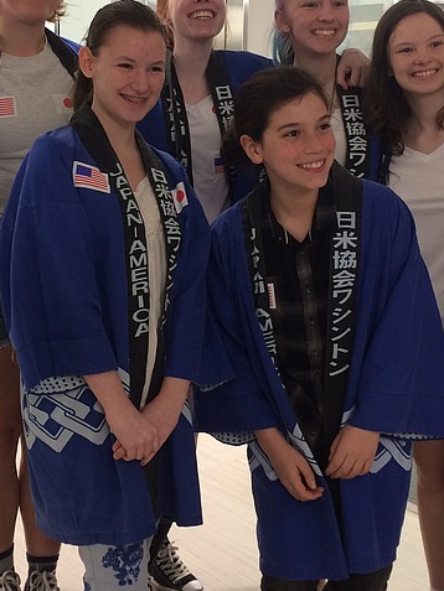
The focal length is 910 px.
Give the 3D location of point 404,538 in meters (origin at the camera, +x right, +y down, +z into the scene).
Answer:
(0.56, 0.74, 2.88)

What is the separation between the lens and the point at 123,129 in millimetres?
1766

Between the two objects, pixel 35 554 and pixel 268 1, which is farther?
pixel 268 1

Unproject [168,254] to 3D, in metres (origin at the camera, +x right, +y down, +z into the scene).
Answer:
(-0.10, -0.08, 1.75)

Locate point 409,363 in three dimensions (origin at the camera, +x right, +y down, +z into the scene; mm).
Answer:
(364, 130, 1802)

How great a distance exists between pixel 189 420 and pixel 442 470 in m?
0.72

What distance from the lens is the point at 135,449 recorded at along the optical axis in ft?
5.45

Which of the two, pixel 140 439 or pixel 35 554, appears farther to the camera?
pixel 35 554

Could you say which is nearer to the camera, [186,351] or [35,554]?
[186,351]

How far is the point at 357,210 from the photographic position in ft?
5.89

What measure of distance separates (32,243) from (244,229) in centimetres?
43

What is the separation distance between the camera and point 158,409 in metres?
1.73

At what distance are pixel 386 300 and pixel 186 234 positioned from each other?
41cm

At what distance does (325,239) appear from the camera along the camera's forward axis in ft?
5.95

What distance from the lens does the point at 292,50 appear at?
7.12 feet

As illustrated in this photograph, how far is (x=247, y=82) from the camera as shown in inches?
72.4

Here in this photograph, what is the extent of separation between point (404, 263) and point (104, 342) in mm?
618

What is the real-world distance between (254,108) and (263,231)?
0.25 m

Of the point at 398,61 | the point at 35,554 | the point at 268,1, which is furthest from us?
the point at 268,1

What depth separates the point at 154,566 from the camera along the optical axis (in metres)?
2.58

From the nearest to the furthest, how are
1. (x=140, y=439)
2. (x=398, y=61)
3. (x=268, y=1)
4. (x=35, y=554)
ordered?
(x=140, y=439)
(x=398, y=61)
(x=35, y=554)
(x=268, y=1)

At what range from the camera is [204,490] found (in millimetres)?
3179

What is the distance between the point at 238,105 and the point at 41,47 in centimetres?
59
